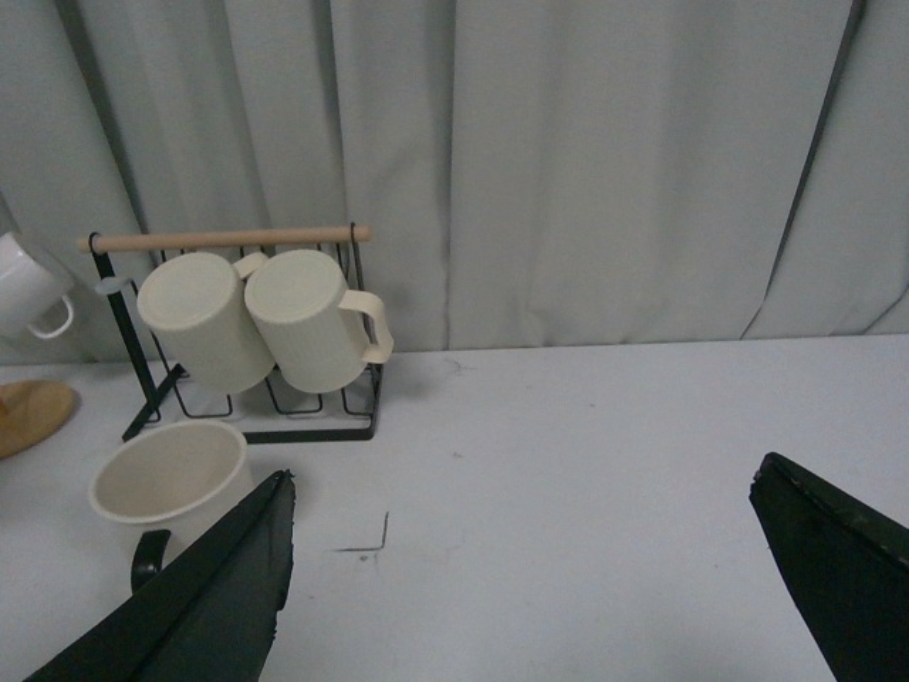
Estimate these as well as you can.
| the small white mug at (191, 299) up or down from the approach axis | down |
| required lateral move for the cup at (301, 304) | left |
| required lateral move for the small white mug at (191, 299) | left |
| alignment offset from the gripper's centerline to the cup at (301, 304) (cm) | left: 12.0, down: 10.9 |
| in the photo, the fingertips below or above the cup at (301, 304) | below |
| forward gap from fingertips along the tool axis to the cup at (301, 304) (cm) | 29.6 |
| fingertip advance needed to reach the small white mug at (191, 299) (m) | 0.300 |
